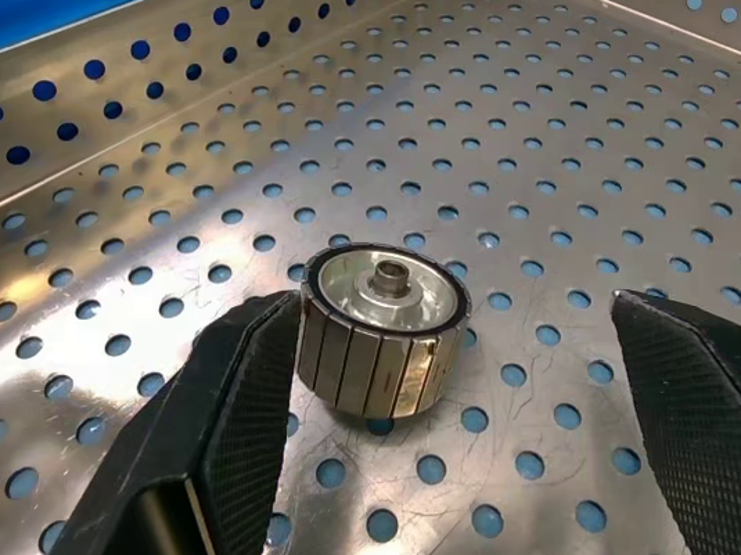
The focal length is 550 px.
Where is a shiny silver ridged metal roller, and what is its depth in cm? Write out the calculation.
Pixel: (385, 309)
Edges: (359, 414), (397, 248)
Span in the image = sqrt((397 - 359)^2 + (414 - 248)^2) = 170 px
True span: about 3.7 cm
Depth = focal length * true span / span in the image = 550 * 3.7 / 170 = 12.0 cm
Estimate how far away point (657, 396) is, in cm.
8.6
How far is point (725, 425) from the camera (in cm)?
6.8
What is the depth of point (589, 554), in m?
0.111
